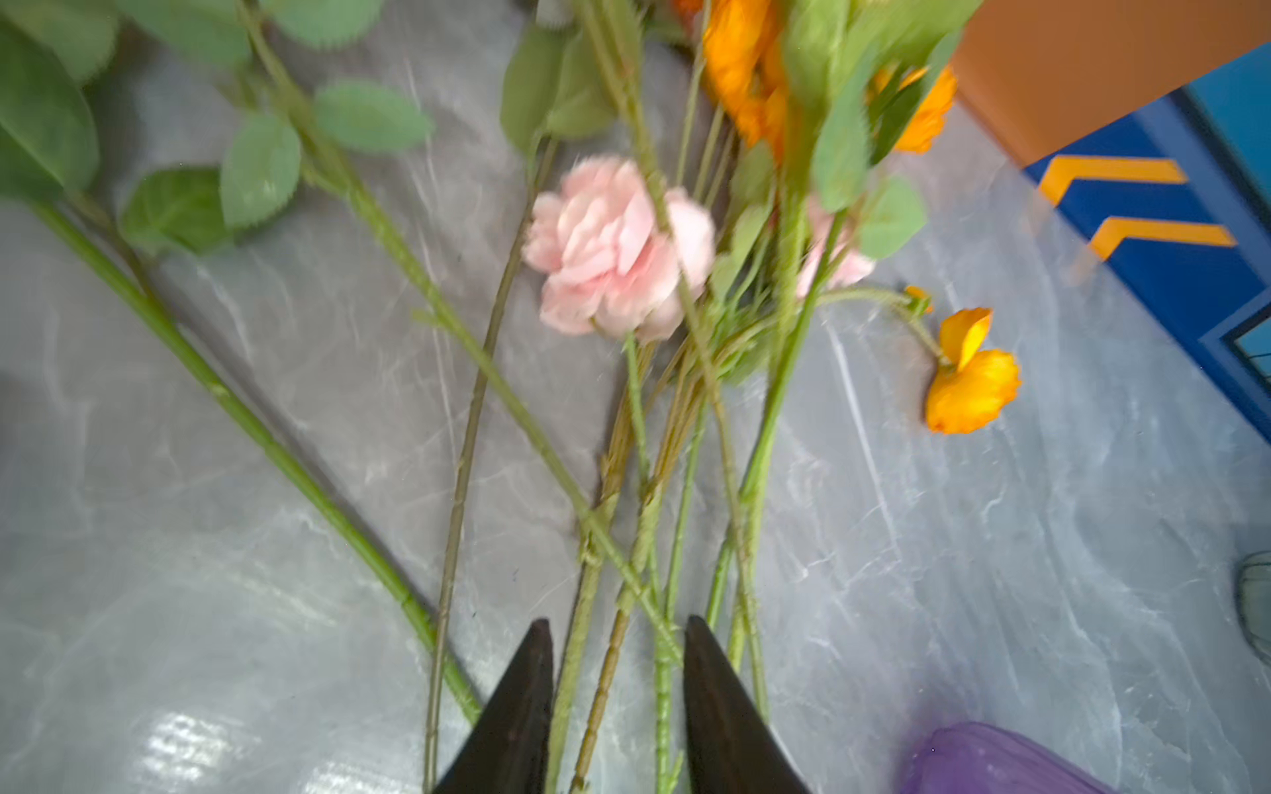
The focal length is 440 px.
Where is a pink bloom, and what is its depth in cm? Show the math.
Location: (611, 266)
Opposite edges: (526, 241), (714, 253)
Apparent span = sqrt((714 - 526)^2 + (253 - 241)^2) = 188 px
Physical span ≈ 7.4 cm
Distance = focal length * physical span / apparent span = 440 * 7.4 / 188 = 17.3 cm
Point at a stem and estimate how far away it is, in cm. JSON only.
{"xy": [147, 309], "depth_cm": 13.8}
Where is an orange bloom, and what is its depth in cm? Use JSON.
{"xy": [977, 384], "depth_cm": 26.3}
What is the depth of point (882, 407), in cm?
26.7
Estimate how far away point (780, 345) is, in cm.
19.5
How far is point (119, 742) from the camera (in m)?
0.13
